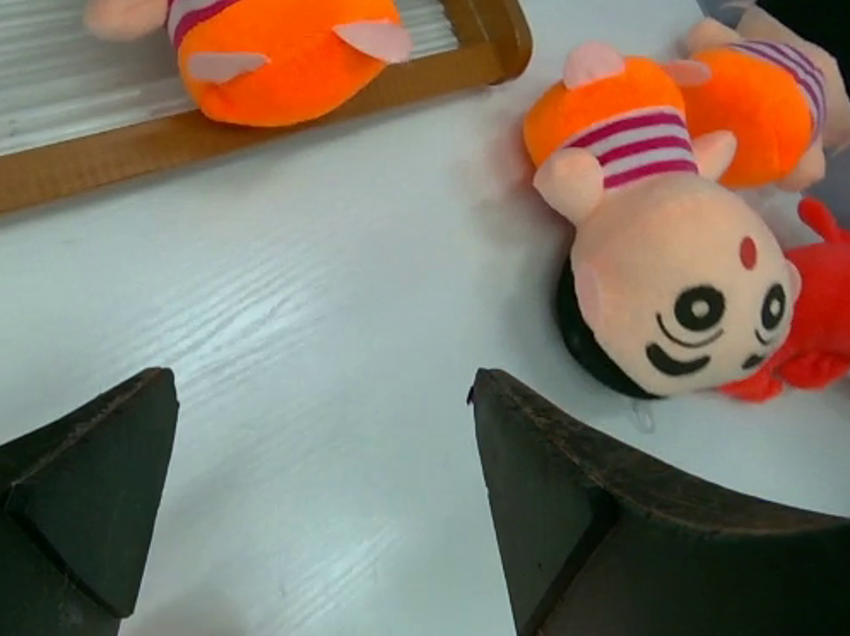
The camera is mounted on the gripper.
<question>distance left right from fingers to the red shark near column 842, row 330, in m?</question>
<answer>0.286 metres right</answer>
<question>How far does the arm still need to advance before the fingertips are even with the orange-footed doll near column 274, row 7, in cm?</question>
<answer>13.3 centimetres</answer>
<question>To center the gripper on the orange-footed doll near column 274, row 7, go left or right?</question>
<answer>left</answer>
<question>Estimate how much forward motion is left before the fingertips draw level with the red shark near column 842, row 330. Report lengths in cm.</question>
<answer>14.4 centimetres</answer>
